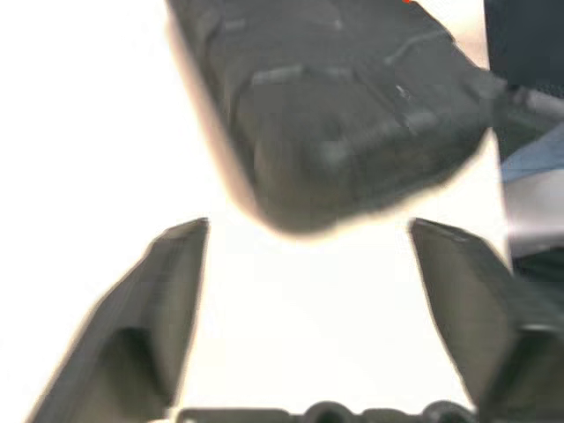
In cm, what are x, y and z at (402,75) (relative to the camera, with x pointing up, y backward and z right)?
(6.7, -16.8, 5.8)

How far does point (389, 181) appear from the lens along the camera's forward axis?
17.0 centimetres

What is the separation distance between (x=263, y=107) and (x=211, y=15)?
8.3cm

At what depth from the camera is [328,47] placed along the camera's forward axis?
0.583ft

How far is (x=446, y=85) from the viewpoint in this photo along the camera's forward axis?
16.5 centimetres

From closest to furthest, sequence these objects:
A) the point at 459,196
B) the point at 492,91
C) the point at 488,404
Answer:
the point at 488,404, the point at 492,91, the point at 459,196

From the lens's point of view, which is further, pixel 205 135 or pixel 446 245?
pixel 205 135

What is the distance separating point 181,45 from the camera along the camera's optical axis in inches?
9.18

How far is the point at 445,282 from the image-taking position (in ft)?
0.27

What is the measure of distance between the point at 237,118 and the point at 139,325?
0.424ft

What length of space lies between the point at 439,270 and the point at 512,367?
1.07 inches

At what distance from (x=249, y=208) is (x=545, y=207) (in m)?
0.35

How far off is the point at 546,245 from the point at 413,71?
324 mm

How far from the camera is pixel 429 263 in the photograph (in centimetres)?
9.2

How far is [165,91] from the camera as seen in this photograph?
21.0 cm

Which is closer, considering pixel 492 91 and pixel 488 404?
pixel 488 404

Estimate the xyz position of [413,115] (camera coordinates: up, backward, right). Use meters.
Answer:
(0.043, -0.154, 0.059)

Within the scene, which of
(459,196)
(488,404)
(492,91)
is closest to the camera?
(488,404)

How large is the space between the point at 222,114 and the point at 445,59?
0.12 metres

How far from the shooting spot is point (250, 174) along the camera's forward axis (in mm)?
176

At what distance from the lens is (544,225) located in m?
0.37

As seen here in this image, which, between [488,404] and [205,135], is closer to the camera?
[488,404]

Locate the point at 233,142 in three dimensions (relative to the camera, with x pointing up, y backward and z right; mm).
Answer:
(37, -185, -26)
